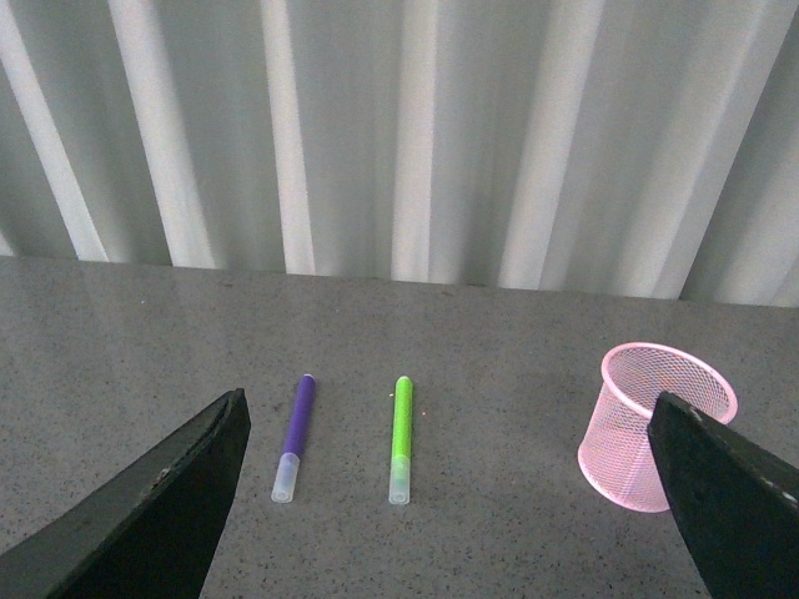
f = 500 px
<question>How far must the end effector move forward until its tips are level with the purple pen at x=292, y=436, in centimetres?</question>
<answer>23 cm</answer>
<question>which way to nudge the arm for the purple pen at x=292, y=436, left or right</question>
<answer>Left</answer>
